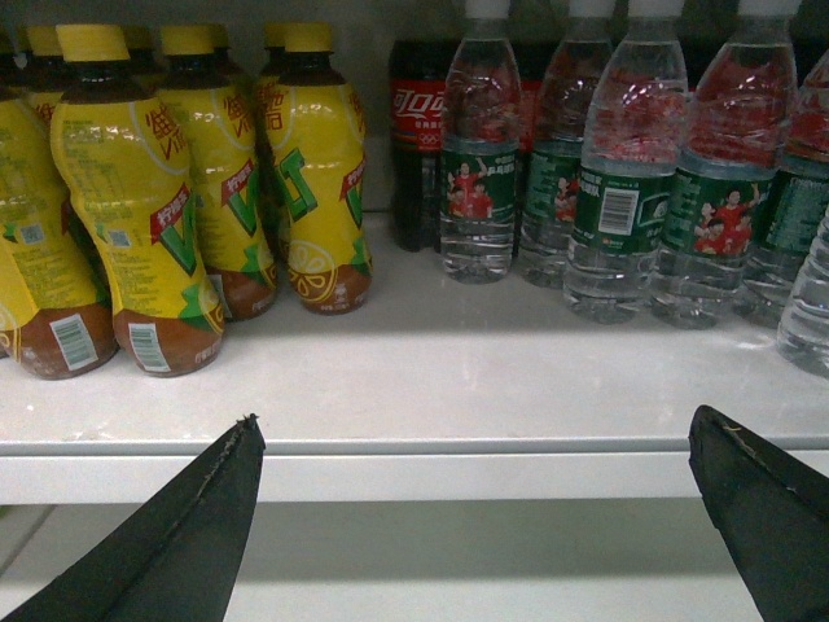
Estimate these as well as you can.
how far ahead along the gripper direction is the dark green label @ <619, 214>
approx. 0.273 meters
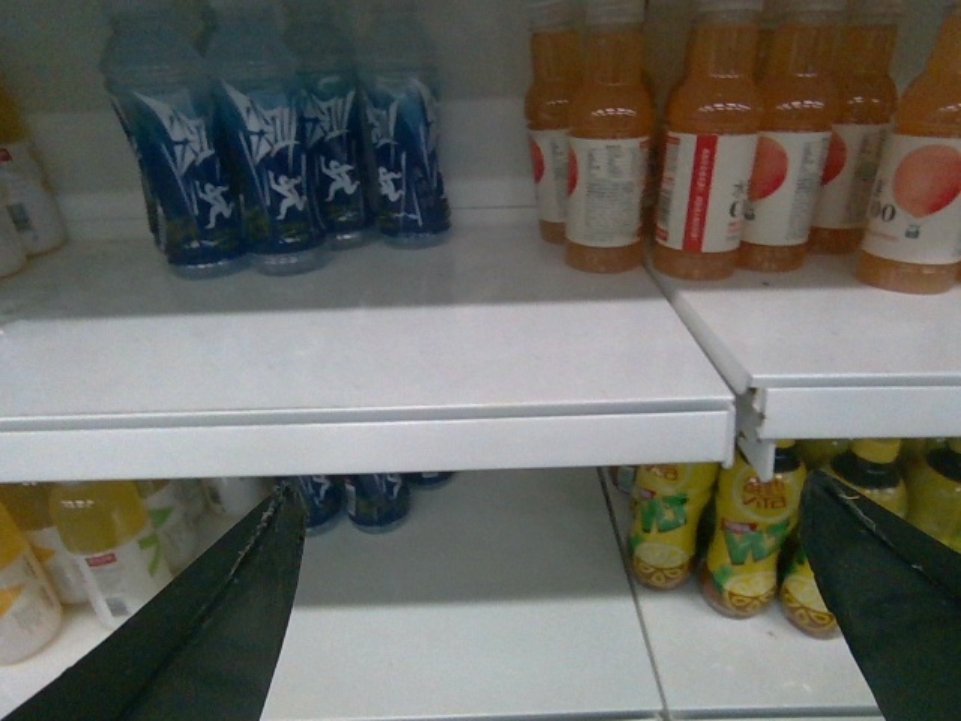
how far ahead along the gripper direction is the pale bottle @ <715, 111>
approx. 0.367 meters
